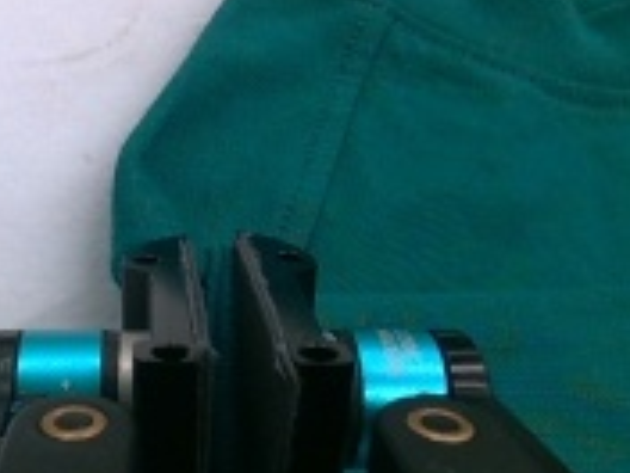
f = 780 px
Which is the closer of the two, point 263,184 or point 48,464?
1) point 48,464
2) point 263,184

1)

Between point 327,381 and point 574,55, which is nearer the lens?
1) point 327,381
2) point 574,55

1)

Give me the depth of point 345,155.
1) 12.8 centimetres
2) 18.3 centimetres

1)

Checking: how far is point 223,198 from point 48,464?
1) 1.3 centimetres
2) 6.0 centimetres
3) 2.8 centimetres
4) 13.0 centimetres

2)

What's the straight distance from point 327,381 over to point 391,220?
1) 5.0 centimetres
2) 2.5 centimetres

1)

